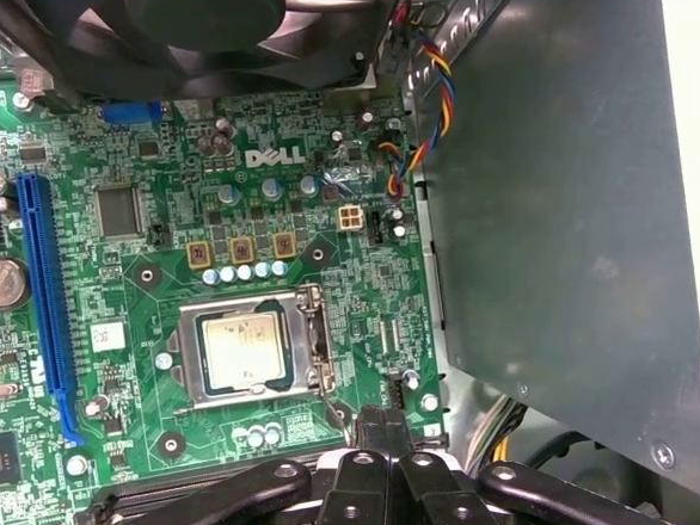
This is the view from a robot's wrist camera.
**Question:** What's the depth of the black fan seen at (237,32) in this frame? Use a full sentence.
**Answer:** From the lens, the black fan seen at (237,32) is about 12.7 centimetres away.

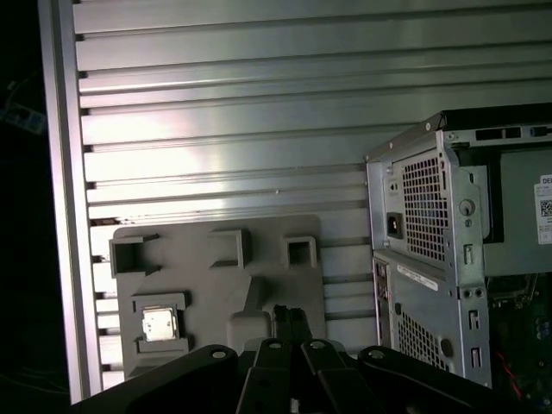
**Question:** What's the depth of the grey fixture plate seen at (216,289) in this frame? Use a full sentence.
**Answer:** From the lens, the grey fixture plate seen at (216,289) is about 36.1 centimetres away.

